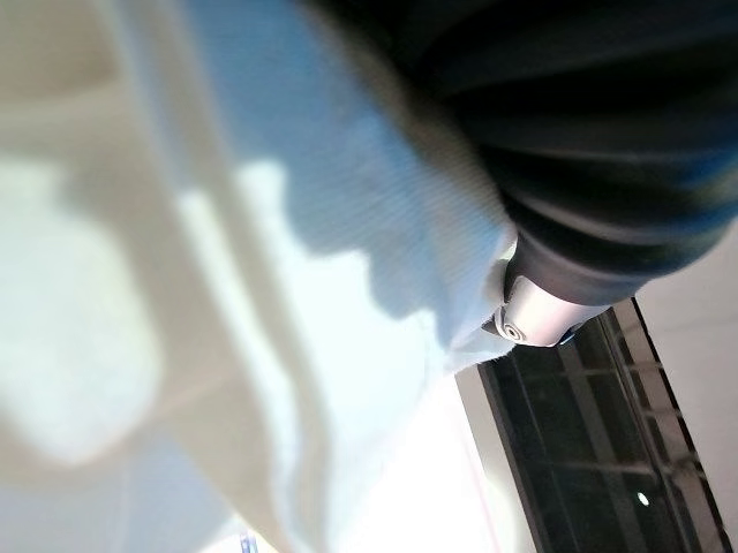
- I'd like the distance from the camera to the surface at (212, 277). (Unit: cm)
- 6.1 cm
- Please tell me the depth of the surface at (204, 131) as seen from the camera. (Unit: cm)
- 5.4 cm
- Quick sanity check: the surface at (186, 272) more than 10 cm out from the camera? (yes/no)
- no
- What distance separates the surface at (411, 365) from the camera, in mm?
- 73 mm
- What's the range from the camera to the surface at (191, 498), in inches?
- 3.1 in
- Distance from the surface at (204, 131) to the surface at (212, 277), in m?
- 0.023 m
